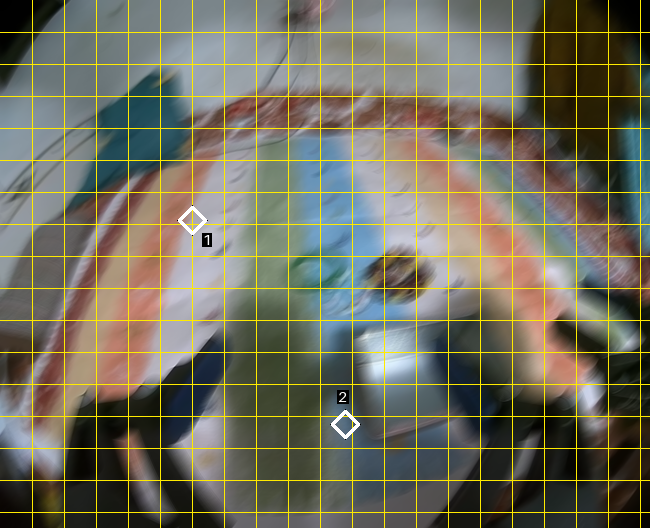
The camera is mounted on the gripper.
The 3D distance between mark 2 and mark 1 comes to 41.2 centimetres.
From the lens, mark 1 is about 40.8 centimetres away.
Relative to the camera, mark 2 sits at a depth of 20.8 centimetres.
